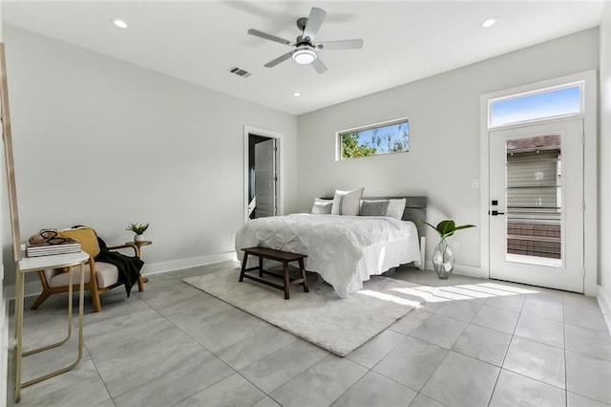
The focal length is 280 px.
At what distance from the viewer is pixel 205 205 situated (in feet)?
15.4

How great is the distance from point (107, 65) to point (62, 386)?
3.71 metres

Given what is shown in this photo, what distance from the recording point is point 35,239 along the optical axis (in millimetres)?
2293

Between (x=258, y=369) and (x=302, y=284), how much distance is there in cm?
173

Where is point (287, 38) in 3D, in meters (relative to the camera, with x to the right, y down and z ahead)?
(-0.21, -1.93, 3.27)

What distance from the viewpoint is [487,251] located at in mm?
3754

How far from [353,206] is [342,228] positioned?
147 centimetres

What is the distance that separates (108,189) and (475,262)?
16.6 ft

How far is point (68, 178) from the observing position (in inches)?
132

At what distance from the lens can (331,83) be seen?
450cm

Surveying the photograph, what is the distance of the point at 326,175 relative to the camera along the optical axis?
5.73 m

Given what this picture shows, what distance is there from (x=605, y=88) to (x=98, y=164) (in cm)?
569

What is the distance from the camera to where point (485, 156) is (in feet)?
12.3

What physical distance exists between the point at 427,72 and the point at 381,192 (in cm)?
195

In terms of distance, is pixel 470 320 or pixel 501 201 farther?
pixel 501 201

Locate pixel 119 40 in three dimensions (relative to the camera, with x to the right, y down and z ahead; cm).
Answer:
(-219, -192, 329)

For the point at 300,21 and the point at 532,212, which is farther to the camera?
the point at 532,212

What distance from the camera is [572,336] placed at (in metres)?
2.16

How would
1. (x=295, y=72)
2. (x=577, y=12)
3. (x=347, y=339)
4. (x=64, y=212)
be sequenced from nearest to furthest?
(x=347, y=339), (x=577, y=12), (x=64, y=212), (x=295, y=72)

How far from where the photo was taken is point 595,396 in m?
1.51

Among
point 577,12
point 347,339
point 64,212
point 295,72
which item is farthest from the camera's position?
point 295,72

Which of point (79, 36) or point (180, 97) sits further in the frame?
point (180, 97)

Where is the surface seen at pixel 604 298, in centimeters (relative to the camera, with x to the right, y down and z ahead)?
(286, 91, 267)
